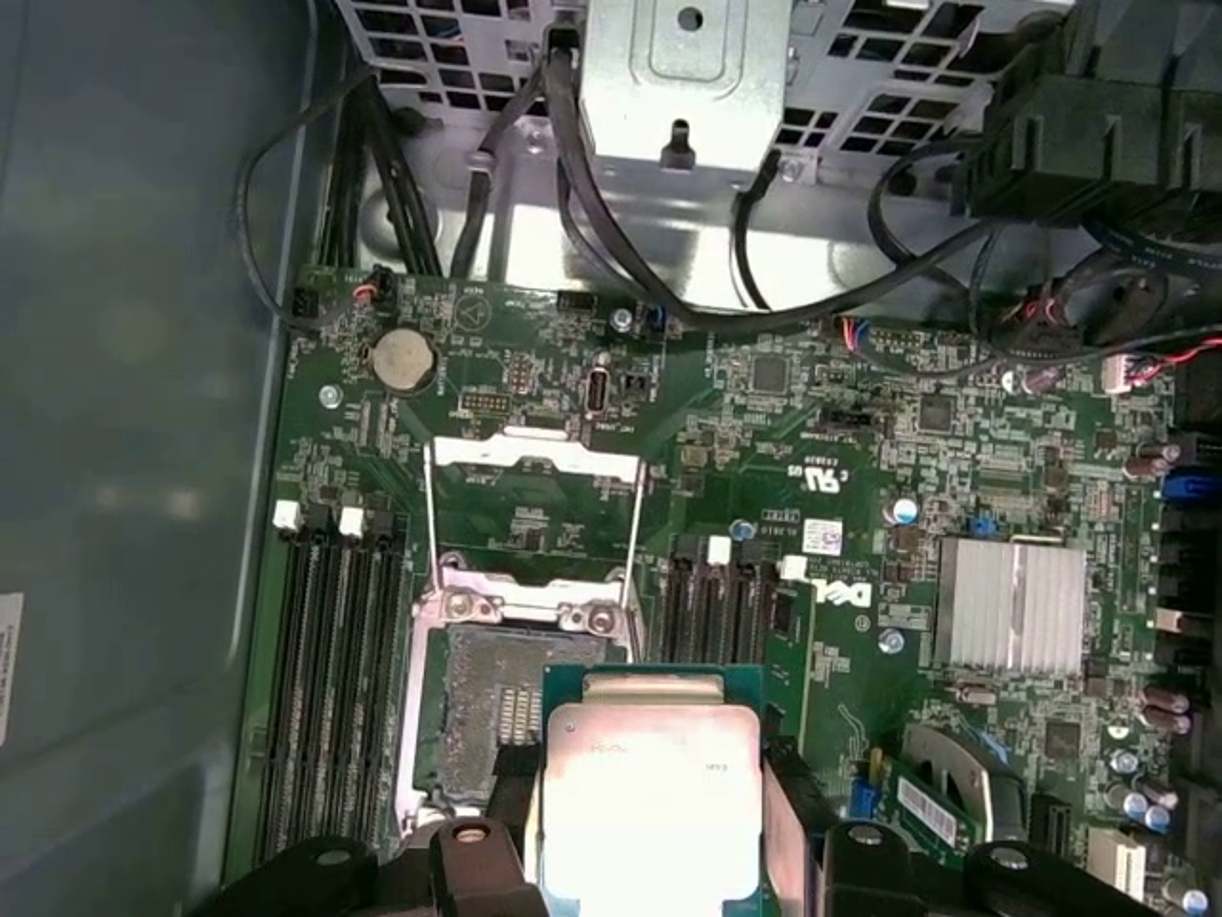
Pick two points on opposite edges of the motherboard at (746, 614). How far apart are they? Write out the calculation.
True span ≈ 30.0 cm
Edge pixels: (260, 570), (1152, 652)
Apparent span = sqrt((1152 - 260)^2 + (652 - 570)^2) = 896 px
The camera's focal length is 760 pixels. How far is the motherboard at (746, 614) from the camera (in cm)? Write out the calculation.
Depth = focal length * true span / apparent span = 760 * 30.0 / 896 = 25.4 cm
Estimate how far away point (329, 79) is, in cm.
25.9
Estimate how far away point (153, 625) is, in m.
0.195
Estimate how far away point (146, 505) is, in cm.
18.4
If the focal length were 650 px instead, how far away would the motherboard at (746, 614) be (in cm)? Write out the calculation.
Depth = focal length * true span / apparent span = 650 * 30.0 / 896 = 21.8 cm
